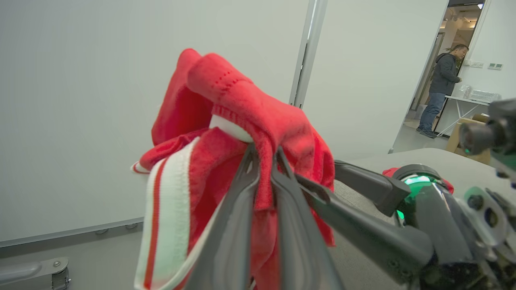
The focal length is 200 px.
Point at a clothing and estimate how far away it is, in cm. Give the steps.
Location: (445, 79)
Edges: (442, 93), (451, 54)
Apparent size = √((451 - 442)² + (93 - 54)²) = 40 px
True size ≈ 56.7 cm
Distance from the camera = focal length · true size / apparent size = 200 · 56.7 / 40 = 283.5 cm
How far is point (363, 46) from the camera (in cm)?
88.9
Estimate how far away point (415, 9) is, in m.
0.978
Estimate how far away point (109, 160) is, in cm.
54.5
